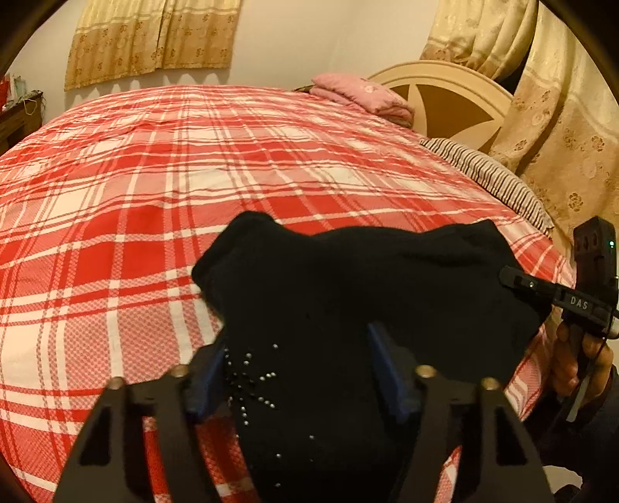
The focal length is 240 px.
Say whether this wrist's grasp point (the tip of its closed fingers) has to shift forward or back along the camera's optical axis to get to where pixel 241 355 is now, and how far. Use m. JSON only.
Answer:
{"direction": "back", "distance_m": 0.032}

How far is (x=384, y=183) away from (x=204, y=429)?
33.3 centimetres

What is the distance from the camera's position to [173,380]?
6.6 centimetres

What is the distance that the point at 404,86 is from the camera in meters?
1.060

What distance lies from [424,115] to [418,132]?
115 millimetres

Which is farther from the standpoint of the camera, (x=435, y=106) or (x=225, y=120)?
(x=435, y=106)

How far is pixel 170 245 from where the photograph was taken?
141 mm

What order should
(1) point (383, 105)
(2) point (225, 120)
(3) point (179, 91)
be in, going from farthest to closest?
(1) point (383, 105) > (3) point (179, 91) > (2) point (225, 120)

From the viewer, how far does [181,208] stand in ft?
0.562

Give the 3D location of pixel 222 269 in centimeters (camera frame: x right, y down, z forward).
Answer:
(-4.2, 0.3, 12.0)

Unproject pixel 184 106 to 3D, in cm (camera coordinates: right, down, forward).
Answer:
(-28.5, -38.2, 42.9)

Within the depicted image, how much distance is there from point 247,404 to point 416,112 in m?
1.525

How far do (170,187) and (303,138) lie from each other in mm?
262

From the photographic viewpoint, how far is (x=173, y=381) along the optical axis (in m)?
0.065

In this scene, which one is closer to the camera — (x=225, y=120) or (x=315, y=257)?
(x=315, y=257)

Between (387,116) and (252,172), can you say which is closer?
(252,172)

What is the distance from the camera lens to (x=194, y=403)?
0.198 feet

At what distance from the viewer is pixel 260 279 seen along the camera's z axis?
0.391 feet

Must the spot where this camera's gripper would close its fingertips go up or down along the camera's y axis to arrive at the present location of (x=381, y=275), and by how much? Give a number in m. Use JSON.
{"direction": "up", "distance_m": 0.027}

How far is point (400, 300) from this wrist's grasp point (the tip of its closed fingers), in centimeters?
6.5

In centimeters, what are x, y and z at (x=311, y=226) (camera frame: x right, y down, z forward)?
(0.8, -3.1, 19.1)

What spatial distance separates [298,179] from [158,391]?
0.775 ft

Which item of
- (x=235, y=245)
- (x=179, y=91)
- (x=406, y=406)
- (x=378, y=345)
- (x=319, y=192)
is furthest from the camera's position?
(x=179, y=91)

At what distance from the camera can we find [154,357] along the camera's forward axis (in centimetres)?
9.1

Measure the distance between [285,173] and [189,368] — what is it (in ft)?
0.741

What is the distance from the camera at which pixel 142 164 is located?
0.205m

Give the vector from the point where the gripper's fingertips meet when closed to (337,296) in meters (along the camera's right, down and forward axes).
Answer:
(0.020, -0.017, -0.003)
